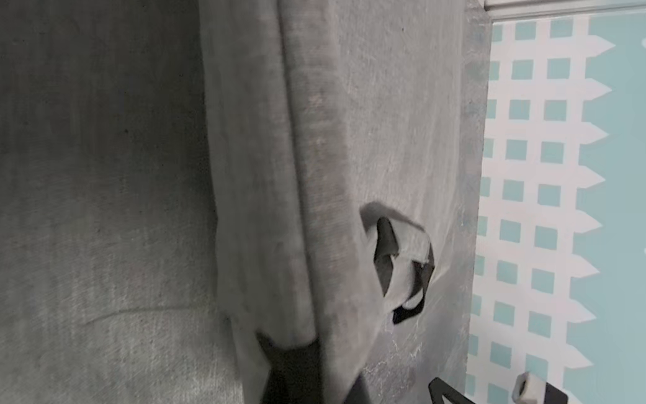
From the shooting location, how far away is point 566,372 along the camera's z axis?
0.649m

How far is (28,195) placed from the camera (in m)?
0.109

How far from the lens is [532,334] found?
26.45 inches

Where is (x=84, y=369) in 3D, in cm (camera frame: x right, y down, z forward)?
(-7.2, 4.6, 13.2)

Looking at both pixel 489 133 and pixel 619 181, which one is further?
pixel 489 133

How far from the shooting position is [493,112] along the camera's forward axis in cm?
68.8

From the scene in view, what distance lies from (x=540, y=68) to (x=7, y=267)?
28.27 inches

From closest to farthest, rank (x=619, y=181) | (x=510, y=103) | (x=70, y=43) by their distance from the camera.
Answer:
(x=70, y=43) < (x=619, y=181) < (x=510, y=103)

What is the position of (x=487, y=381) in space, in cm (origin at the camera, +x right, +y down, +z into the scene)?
(25.9, 26.1, 71.4)

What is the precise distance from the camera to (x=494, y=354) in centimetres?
70.6

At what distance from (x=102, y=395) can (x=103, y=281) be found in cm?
3.4

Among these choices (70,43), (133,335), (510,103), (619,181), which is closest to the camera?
(70,43)

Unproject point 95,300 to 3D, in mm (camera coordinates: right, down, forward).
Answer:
(-70, 27, 131)

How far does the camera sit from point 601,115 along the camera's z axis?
23.90 inches

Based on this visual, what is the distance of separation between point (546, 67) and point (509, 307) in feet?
1.172

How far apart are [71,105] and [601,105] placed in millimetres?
692

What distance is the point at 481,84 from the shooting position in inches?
24.03

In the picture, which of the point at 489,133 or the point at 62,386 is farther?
the point at 489,133

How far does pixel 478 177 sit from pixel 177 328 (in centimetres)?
61.1

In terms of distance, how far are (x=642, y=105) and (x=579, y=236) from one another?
0.627 feet

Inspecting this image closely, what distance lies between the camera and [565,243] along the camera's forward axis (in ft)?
2.103

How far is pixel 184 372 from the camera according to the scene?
0.166 m
